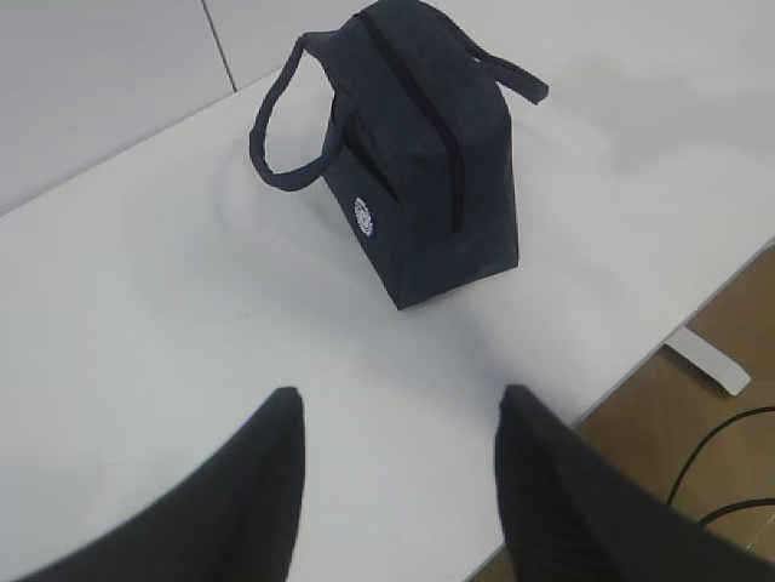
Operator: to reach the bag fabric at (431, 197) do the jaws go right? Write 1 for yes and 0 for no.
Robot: 1
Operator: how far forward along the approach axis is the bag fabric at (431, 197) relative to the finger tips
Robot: About 33.1 centimetres.
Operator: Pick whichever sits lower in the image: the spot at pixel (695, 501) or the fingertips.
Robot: The spot at pixel (695, 501).
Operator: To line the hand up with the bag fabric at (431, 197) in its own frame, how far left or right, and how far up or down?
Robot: Right 2.8 centimetres, down 3.4 centimetres.
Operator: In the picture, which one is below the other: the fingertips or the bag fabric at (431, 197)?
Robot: The fingertips.
